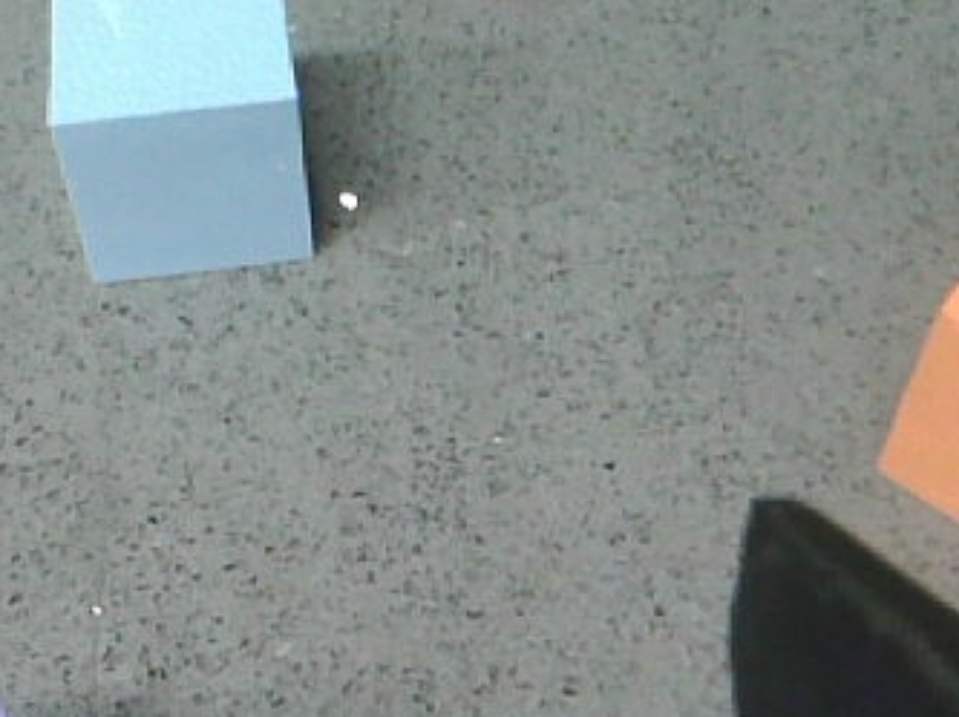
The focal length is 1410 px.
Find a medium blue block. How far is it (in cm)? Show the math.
Position in the image: (174, 90)
Edges: (50, 125), (299, 97)
Size in pixels = √((299 - 50)² + (125 - 97)²) = 251 px
Actual size ≈ 5.9 cm
Depth = focal length · actual size / size in pixels = 1410 · 5.9 / 251 = 33.1 cm
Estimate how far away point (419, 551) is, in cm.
32.3
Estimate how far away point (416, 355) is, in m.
0.358
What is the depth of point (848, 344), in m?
0.349
